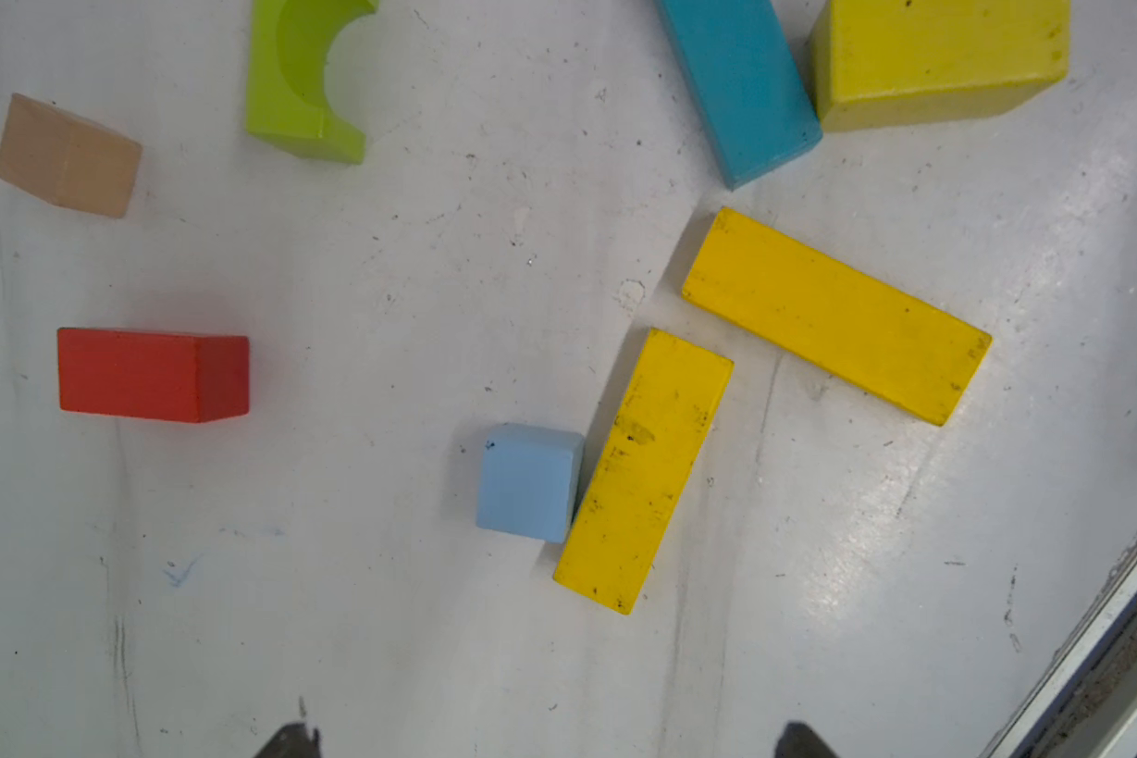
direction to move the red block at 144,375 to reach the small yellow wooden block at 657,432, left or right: right
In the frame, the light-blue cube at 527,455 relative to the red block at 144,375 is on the right.
